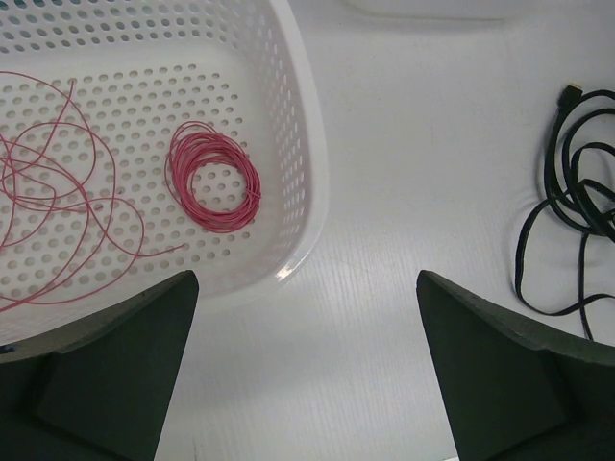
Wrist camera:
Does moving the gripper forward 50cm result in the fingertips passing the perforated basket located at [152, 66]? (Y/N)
Y

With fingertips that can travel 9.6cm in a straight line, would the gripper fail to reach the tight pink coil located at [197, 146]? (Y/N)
Y

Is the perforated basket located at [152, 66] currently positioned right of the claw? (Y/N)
N

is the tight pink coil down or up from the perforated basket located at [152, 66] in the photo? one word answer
down

